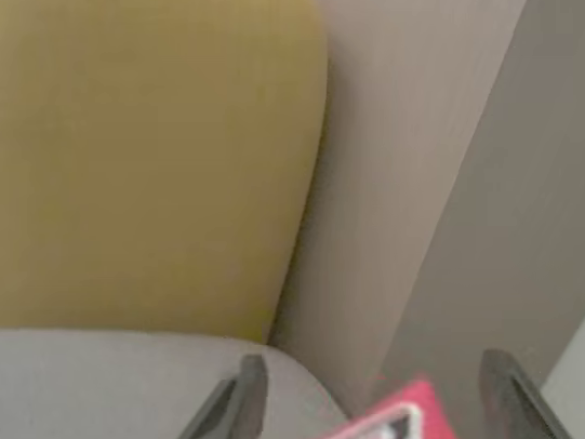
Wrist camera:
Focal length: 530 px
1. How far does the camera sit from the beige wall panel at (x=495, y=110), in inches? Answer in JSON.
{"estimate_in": 14}
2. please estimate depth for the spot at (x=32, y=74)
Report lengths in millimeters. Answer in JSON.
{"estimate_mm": 436}
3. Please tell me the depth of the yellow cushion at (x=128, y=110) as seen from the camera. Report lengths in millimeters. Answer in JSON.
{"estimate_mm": 457}
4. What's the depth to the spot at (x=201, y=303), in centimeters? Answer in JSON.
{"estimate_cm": 55}
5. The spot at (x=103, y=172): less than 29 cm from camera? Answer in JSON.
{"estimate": false}
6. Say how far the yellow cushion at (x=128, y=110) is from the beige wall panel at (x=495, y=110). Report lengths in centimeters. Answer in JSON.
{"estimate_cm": 28}
